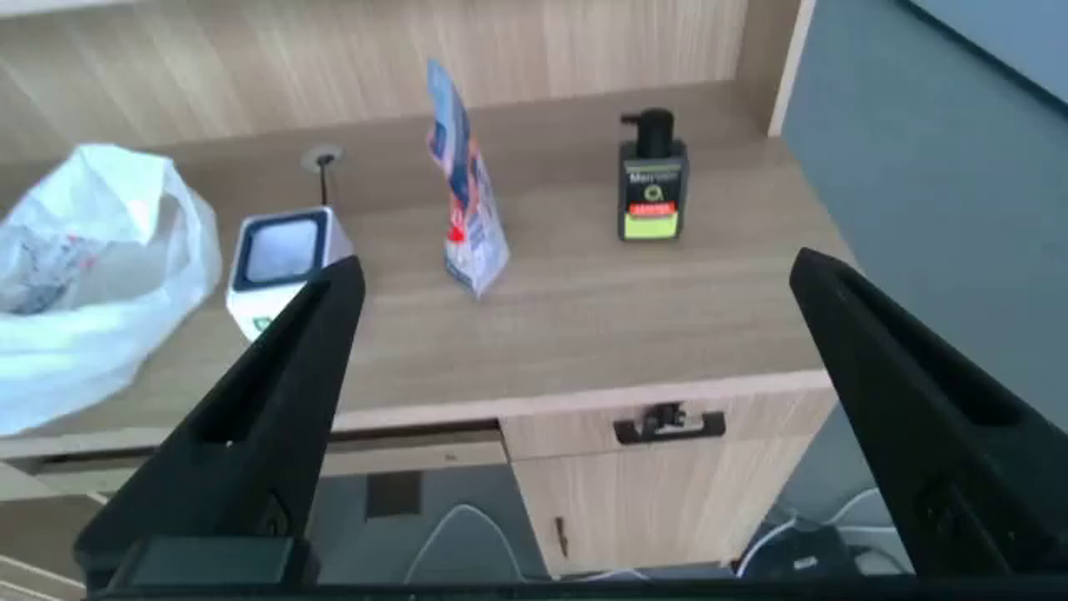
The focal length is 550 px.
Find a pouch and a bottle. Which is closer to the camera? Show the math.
Pouch: pixel (469, 192), depth ≈ 46.9 cm
Bottle: pixel (653, 181), depth ≈ 52.2 cm
Comparison: 46.9 < 52.2
Closer: pouch
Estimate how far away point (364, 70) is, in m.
0.689
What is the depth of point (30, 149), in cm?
76.1
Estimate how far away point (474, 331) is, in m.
0.520
